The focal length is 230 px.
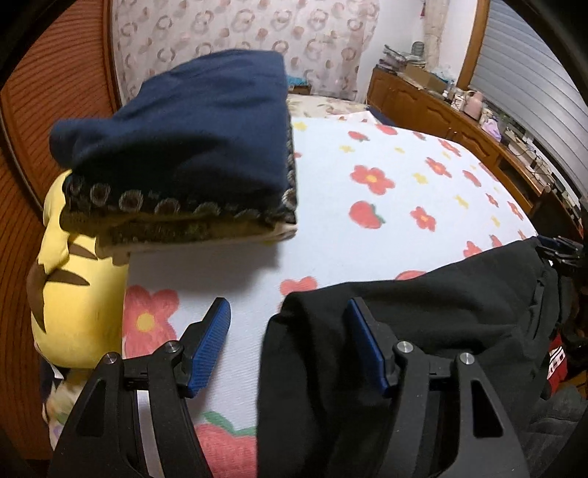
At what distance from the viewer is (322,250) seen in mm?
164

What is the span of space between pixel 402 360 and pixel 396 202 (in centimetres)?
18.4

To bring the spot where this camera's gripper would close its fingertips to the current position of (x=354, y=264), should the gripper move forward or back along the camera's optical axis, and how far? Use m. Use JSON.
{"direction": "forward", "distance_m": 0.029}

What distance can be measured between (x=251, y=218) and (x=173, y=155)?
5.8cm

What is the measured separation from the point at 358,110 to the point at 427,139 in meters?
1.00

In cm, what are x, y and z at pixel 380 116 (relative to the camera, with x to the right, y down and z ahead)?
(57.7, -81.7, 116.4)

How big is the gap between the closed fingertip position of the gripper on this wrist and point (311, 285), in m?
0.02

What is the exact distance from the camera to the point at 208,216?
5.05 inches

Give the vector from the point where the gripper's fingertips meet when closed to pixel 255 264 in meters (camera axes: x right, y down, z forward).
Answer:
(-0.022, -0.023, 0.020)

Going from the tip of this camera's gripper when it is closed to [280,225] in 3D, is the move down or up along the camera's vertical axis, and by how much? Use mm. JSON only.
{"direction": "up", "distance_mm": 49}

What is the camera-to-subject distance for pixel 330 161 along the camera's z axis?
0.24m

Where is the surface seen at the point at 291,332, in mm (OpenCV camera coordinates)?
(2, 47, 118)

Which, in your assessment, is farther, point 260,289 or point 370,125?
point 370,125

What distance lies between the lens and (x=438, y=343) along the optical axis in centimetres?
11.0

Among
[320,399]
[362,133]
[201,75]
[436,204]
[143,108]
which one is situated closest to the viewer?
[320,399]

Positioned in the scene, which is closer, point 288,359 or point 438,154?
point 288,359

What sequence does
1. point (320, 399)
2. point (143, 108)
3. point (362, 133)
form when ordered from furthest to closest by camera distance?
point (362, 133) → point (143, 108) → point (320, 399)

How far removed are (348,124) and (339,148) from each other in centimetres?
10.6

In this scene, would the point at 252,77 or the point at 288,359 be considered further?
the point at 252,77

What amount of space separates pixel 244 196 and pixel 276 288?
0.203ft

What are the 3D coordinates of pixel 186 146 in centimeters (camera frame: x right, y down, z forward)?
(-4.7, -4.6, 8.9)

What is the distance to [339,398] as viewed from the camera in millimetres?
95

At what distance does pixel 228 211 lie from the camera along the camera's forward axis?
122mm

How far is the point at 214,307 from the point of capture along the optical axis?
106 mm

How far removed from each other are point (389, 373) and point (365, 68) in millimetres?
2399

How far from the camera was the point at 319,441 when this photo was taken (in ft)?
0.27

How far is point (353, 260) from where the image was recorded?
0.16 metres
